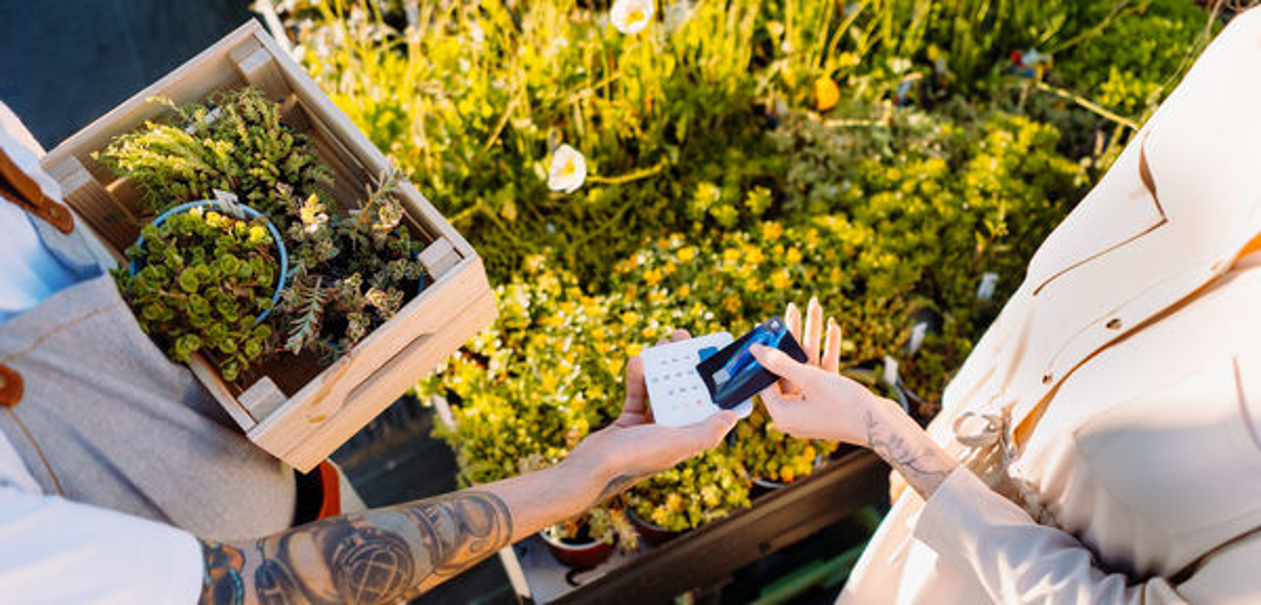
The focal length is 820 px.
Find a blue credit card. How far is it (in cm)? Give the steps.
Pixel: (742, 366)
Edges: (709, 391), (791, 332)
Span in pixels = √((791 − 709)² + (391 − 332)²) = 101 px
Physical span ≈ 8.8 cm
Distance from the camera = focal length × physical span ÷ span in pixels = 820 × 8.8 ÷ 101 = 71.4 cm
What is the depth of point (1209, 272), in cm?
52.5
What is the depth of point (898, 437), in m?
0.63
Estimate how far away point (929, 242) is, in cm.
99.0
